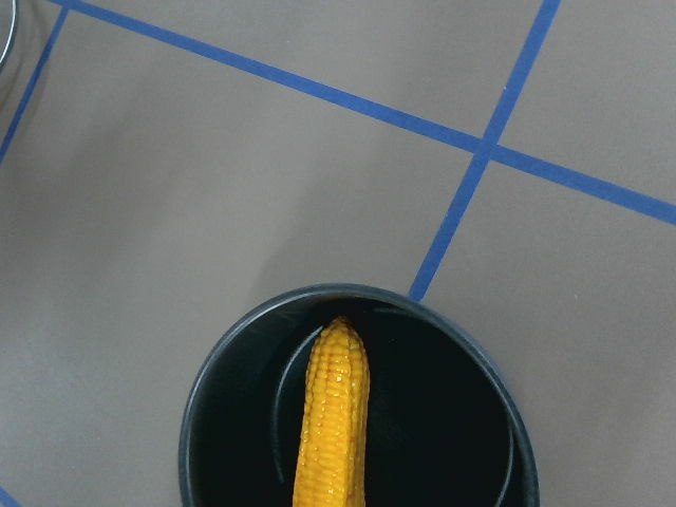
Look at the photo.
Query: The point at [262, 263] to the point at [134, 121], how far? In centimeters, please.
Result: 17.0 centimeters
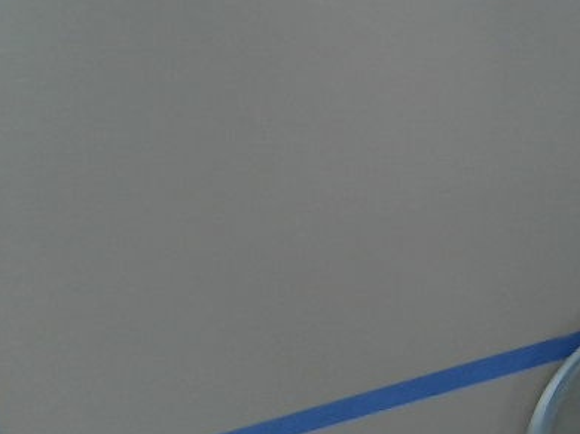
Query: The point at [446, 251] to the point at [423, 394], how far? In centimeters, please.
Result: 6.5 centimeters
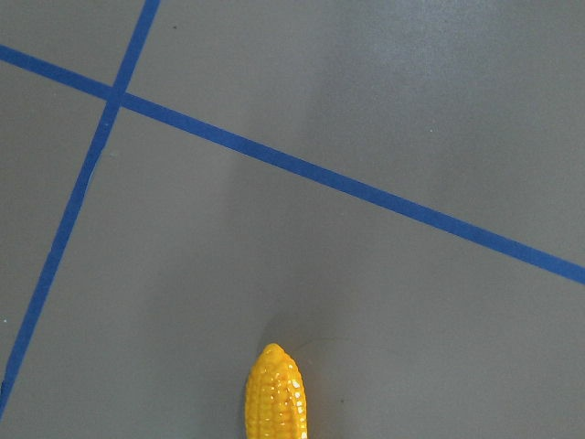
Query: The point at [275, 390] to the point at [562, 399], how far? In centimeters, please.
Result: 18.4 centimeters
